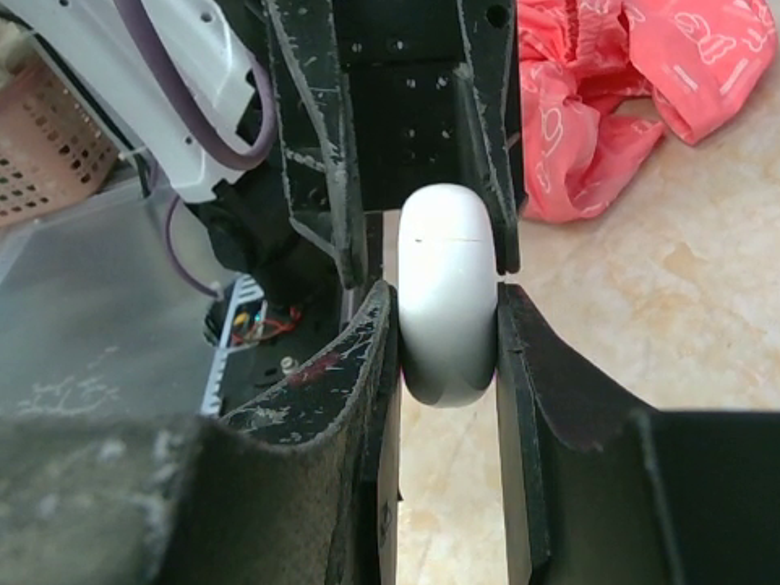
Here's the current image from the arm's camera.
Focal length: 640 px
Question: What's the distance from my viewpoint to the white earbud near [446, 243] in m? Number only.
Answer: 0.130

